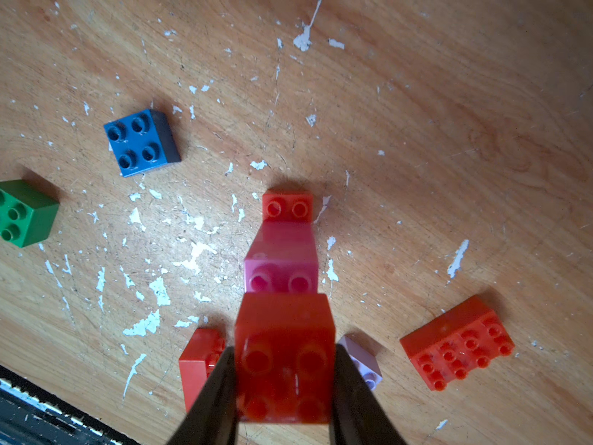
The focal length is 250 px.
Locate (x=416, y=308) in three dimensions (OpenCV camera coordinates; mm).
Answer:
(90, 61, 195)

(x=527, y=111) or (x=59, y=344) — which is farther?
(x=59, y=344)

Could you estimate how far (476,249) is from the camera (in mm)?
183

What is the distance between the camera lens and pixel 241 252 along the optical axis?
0.185m

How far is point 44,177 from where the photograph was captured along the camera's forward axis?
0.174 metres

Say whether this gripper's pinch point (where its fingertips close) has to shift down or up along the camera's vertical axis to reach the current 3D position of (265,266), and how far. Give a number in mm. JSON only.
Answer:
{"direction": "up", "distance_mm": 33}

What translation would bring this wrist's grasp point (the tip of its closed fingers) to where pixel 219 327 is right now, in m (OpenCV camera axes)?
(-0.059, 0.031, 0.105)

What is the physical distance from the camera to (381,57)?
0.155 m

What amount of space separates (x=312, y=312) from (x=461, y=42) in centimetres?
17.4

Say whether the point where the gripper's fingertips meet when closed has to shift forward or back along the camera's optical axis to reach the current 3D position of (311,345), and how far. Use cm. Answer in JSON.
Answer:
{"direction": "back", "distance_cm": 2.5}

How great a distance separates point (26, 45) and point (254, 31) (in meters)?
0.152

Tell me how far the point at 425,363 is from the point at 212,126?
0.211m

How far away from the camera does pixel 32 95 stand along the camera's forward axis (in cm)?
16.0

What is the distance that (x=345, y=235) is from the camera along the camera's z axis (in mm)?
182

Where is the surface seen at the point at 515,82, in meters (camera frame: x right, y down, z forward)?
(0.134, -0.080, 0.158)

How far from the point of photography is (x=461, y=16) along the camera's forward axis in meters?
0.150

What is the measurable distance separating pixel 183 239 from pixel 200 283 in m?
0.036

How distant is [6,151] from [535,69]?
35.7cm

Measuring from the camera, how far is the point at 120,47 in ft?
0.503

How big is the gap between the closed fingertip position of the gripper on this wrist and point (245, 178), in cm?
11.3

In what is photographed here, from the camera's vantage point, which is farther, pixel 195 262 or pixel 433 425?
pixel 433 425

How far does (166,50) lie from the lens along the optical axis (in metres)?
0.154

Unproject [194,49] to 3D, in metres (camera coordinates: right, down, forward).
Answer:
(-0.065, -0.103, 0.153)

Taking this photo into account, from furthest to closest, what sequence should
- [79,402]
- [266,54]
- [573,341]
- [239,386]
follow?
[79,402] → [573,341] → [266,54] → [239,386]

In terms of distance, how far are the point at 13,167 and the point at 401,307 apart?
0.999ft

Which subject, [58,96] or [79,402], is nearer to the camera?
[58,96]

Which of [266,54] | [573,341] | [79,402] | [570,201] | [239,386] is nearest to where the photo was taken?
[239,386]
